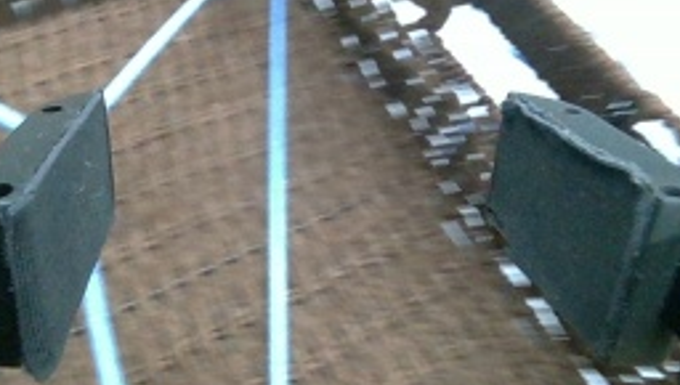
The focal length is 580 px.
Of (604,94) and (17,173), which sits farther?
(604,94)

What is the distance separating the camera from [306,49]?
32.1 centimetres

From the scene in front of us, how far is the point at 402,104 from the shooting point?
0.983ft

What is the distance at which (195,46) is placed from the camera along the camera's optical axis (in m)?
0.30

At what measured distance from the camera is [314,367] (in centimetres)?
23.5

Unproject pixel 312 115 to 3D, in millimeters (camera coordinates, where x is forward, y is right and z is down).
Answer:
(299, -15, -40)

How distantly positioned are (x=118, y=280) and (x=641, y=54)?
1.161 ft

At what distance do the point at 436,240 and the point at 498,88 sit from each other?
0.248ft

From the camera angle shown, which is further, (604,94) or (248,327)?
(248,327)

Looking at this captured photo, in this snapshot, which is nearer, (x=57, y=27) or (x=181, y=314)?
(x=181, y=314)

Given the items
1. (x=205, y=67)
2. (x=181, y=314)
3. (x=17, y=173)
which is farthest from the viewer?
(x=205, y=67)

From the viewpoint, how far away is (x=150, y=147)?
265 mm

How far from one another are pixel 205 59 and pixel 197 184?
0.08 metres

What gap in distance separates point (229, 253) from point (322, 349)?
57 mm

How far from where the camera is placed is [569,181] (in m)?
0.10

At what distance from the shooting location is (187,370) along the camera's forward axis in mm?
221

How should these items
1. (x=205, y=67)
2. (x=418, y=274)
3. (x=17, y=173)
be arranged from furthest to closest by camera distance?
(x=205, y=67)
(x=418, y=274)
(x=17, y=173)

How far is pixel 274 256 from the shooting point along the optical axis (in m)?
0.26

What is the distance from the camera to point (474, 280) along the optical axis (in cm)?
27.5

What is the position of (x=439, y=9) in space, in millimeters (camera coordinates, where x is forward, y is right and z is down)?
(260, 43, -81)

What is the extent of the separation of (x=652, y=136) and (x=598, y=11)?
9.54 inches

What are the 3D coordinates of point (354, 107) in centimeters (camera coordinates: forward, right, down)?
(30.9, 0.7, -4.5)
